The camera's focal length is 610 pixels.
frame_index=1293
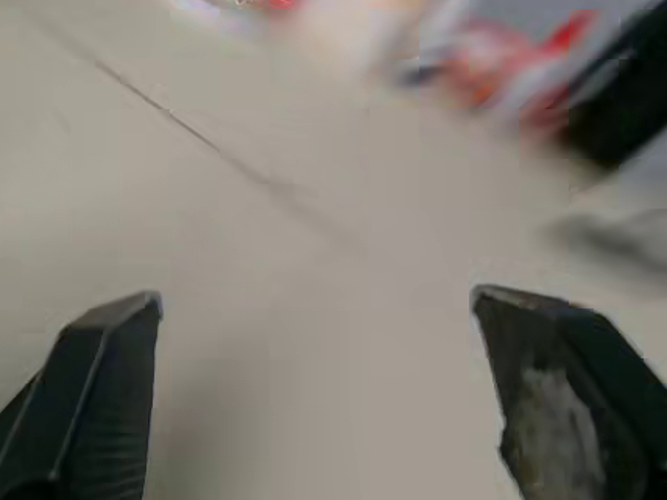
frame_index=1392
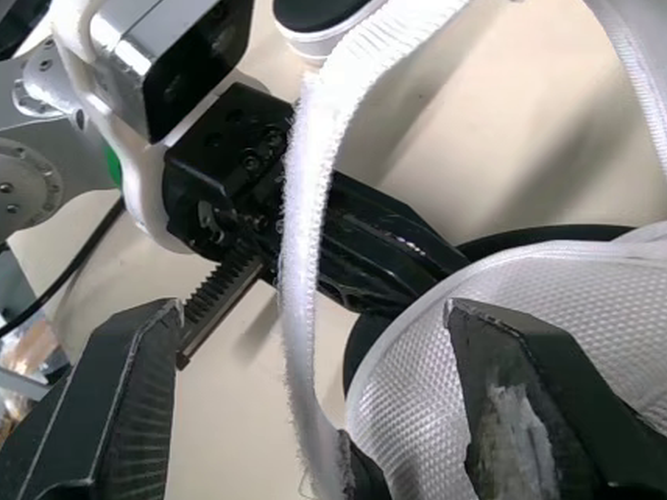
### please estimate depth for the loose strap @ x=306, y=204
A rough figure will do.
78 mm

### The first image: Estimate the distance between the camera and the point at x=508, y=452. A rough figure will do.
91 mm

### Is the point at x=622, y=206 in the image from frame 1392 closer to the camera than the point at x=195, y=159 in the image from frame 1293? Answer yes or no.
yes

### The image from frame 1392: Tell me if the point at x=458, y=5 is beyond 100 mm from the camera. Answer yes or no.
no

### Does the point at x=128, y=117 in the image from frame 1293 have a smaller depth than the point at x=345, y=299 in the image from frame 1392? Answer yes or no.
no

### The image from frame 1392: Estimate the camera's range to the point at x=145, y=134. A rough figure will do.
165 mm

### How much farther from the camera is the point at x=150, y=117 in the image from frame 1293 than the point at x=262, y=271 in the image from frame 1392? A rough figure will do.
132 mm

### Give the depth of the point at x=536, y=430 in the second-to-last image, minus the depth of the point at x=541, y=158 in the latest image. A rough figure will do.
-135 mm

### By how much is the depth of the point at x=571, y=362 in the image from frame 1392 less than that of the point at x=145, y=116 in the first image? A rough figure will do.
259 mm

